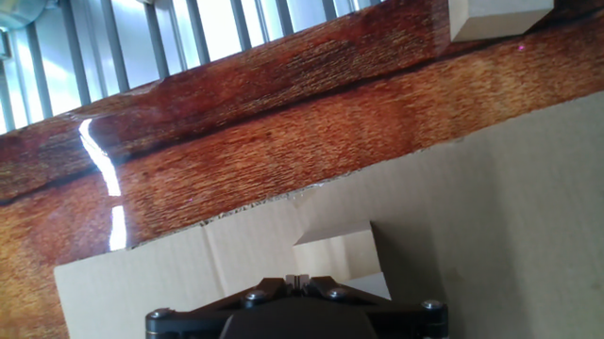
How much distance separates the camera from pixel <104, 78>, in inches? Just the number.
15.7
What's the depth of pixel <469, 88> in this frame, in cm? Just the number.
36.2
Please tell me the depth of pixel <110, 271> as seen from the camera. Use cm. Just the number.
38.8
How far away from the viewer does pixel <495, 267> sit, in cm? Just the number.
35.0
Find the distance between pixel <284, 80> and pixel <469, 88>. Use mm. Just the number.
159
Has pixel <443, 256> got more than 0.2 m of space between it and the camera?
Yes
